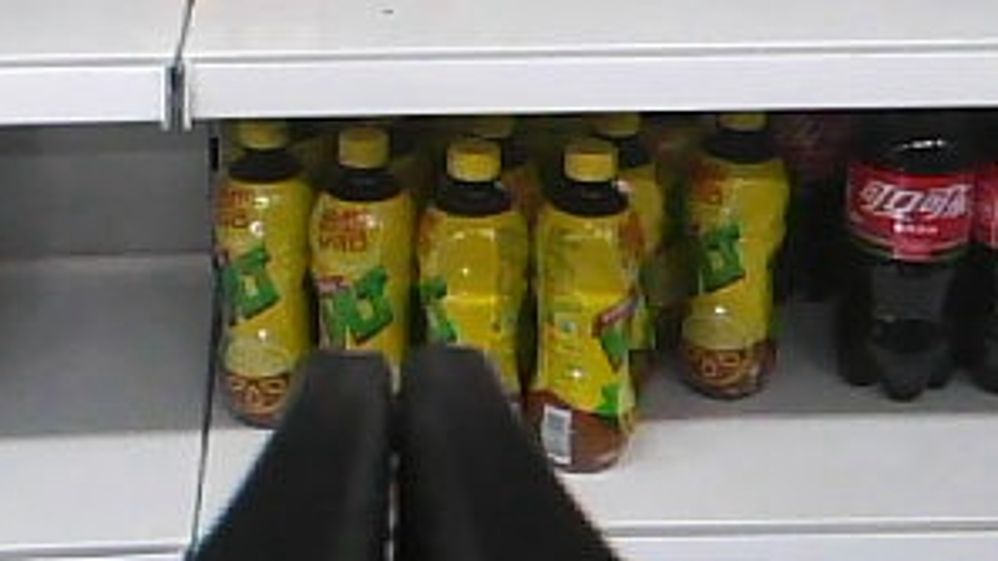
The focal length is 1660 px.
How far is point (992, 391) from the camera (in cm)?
111.5
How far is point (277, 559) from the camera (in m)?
0.087
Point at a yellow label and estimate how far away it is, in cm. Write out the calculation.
Location: (583, 273)
Opposite edges: (539, 312), (633, 312)
Span in pixels = 633 - 539 = 94 px
Physical span ≈ 5.6 cm
Distance from the camera = focal length × physical span / span in pixels = 1660 × 5.6 / 94 = 98.9 cm
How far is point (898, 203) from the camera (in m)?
1.059
